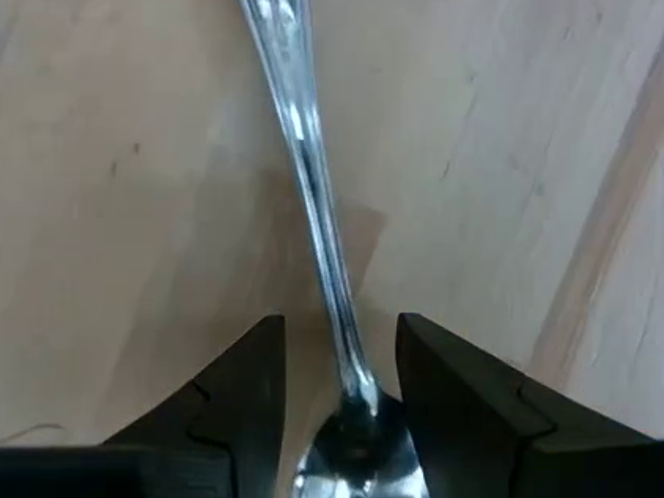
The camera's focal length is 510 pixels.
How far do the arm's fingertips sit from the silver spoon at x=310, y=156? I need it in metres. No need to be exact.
Approximately 0.04 m.
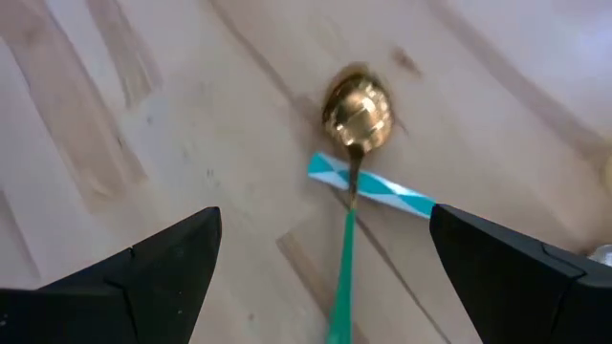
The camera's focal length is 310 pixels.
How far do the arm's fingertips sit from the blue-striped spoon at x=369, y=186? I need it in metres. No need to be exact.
Approximately 0.06 m.
